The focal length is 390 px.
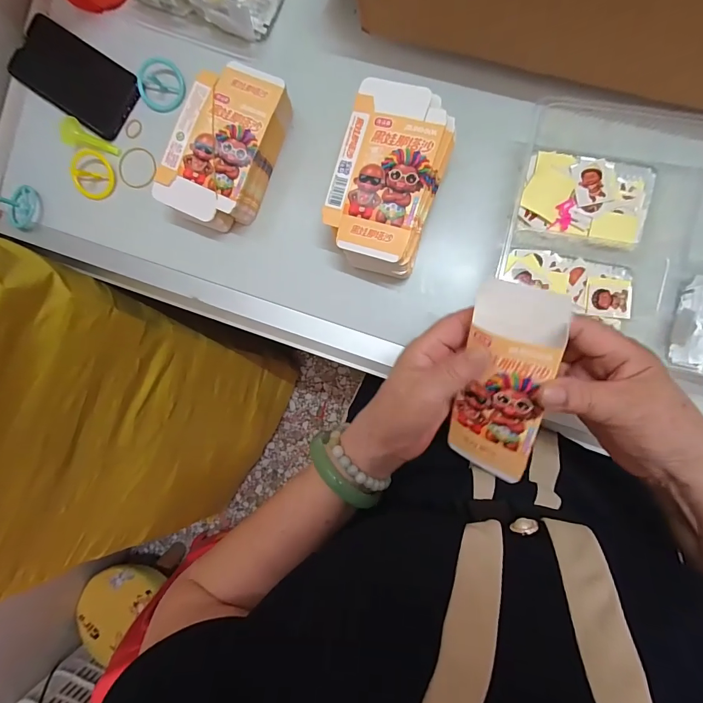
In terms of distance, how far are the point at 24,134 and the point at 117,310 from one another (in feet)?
0.708

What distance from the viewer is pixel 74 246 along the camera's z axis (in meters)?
0.452

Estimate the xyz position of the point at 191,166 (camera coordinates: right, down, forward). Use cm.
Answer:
(-15.3, -17.6, 37.1)

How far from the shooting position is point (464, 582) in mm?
209

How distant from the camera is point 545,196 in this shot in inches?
14.58

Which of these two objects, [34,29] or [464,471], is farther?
[34,29]

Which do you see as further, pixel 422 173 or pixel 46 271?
pixel 46 271

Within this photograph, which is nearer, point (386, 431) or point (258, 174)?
point (386, 431)

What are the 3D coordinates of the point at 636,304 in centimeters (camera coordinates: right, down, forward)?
(26.7, -4.4, 36.4)

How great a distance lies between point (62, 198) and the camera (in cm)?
44.4

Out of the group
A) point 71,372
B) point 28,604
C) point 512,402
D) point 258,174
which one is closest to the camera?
point 512,402

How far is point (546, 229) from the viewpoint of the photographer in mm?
371

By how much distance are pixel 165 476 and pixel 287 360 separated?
396 mm

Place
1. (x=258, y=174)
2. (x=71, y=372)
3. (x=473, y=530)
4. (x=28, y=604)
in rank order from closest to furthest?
(x=473, y=530), (x=258, y=174), (x=71, y=372), (x=28, y=604)

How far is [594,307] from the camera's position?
366mm

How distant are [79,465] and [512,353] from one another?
0.609 meters

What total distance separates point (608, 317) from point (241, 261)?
40.2cm

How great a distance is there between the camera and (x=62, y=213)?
1.471 feet

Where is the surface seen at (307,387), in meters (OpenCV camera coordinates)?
(-0.123, 0.101, 1.099)

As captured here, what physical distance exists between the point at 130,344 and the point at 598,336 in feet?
1.844

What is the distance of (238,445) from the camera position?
3.040 ft

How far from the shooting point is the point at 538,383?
26.4cm

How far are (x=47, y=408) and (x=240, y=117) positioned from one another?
1.345ft
